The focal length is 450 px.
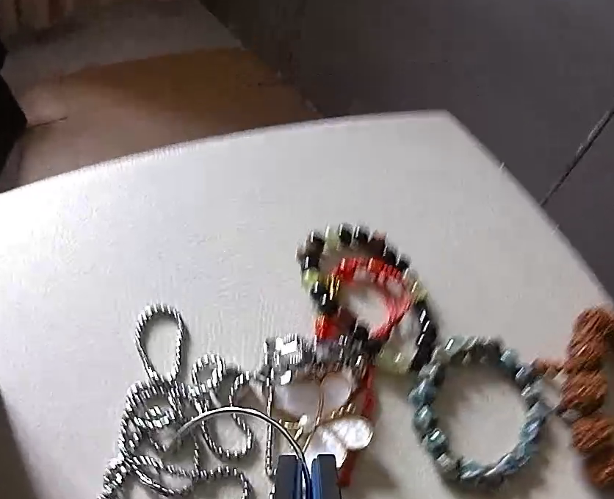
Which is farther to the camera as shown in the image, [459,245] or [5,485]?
[459,245]

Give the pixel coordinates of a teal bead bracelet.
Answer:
[429, 422]

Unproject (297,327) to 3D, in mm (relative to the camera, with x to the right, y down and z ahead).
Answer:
(-4, 30, 173)

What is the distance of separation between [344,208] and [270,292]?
0.064 m

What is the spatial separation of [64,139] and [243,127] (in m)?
0.403

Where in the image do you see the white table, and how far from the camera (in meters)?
(153, 223), 0.191 meters

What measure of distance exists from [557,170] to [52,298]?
0.642m

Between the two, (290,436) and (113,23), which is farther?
(113,23)

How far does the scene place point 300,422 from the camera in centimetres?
14.5

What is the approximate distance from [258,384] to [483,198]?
177mm

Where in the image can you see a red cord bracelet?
(377,276)

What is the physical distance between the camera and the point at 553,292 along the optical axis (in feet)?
0.719

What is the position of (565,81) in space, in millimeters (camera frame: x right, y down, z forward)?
(354, -256, 533)

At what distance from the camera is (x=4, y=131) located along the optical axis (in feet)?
2.589

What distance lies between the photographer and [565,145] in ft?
1.844

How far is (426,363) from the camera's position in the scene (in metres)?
0.170

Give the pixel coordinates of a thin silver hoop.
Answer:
(227, 410)

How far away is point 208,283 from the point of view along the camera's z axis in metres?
0.177

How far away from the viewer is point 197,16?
4.701 feet

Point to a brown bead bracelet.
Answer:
(601, 334)

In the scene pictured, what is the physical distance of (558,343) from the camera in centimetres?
19.8

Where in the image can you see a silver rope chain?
[168, 429]

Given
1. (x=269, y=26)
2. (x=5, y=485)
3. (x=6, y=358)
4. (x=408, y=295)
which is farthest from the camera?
(x=269, y=26)
